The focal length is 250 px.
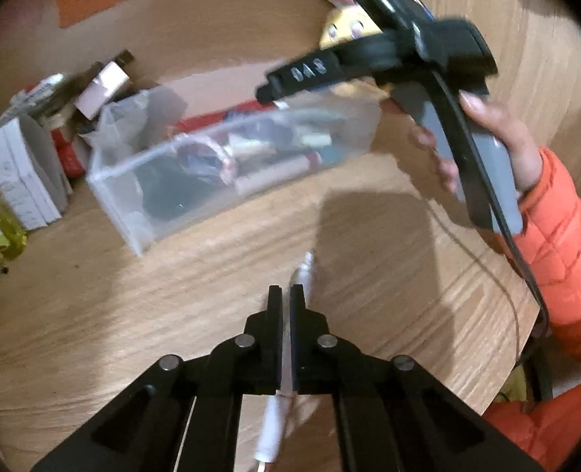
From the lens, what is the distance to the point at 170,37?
232 mm

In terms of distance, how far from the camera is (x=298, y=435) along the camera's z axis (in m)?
0.097

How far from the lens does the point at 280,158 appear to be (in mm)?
188

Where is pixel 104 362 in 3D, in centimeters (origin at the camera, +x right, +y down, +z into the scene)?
(-12.2, 8.4, 11.0)

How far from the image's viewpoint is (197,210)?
17.8 centimetres

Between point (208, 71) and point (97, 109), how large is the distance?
7.28 inches

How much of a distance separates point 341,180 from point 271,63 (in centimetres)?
18.7

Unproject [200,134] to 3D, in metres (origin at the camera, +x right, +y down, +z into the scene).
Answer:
(-0.054, -0.061, 0.131)

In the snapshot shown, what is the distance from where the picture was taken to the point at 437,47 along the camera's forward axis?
0.068 metres

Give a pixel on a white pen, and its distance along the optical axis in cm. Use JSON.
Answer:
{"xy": [306, 270], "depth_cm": 16.1}

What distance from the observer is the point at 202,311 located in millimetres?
142

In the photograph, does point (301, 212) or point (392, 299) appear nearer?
point (392, 299)

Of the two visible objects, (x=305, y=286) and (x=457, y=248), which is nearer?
(x=305, y=286)

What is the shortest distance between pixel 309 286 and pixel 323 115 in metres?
0.130

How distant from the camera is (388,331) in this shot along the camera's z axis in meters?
0.136

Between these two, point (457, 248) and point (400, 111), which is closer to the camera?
point (400, 111)

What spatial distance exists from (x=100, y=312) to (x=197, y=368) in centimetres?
12.3

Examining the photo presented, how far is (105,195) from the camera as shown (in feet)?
0.377
